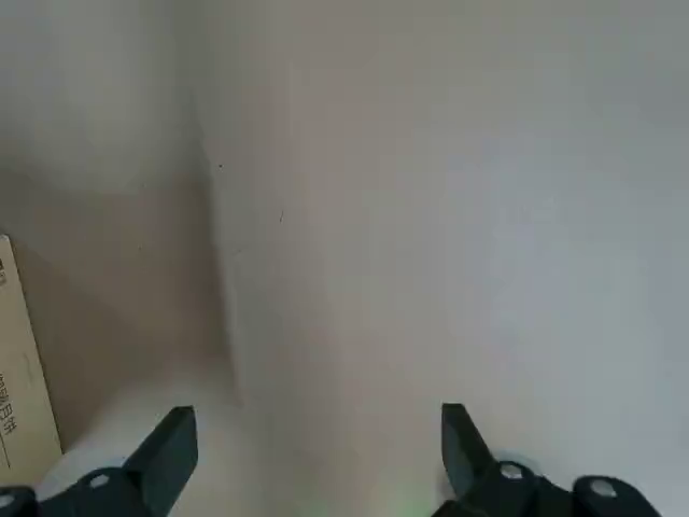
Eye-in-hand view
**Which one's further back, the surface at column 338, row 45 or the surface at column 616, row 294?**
the surface at column 616, row 294

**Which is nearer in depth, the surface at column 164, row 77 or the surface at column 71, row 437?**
the surface at column 164, row 77

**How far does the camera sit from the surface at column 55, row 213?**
around 53.2 cm

